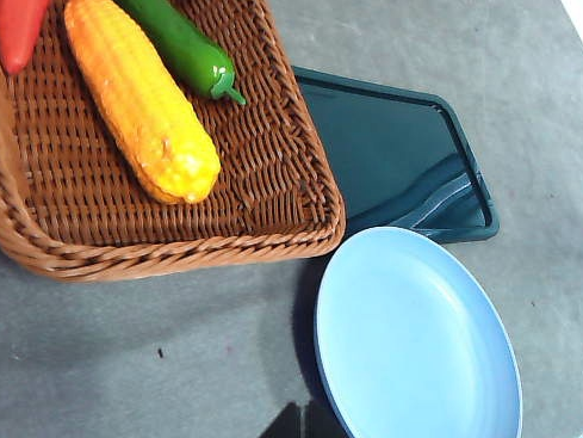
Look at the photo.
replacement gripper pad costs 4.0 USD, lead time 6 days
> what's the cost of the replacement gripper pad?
The replacement gripper pad costs 4.0 USD.
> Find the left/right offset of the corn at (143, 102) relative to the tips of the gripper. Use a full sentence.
Laterally, the corn at (143, 102) lies away from the gripper tips by 87 mm left.
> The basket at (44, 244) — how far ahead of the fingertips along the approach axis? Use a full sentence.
The axial distance from the jaws to the basket at (44, 244) is 111 mm.
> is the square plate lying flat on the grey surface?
The plate is round, not square.
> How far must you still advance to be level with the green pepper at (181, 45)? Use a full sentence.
Along the gripper's pointing direction, the green pepper at (181, 45) lies ahead of the fingertips by 275 mm.
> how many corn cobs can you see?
Just one.
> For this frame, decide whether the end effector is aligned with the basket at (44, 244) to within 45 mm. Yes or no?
No
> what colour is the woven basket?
The woven basket is brown.
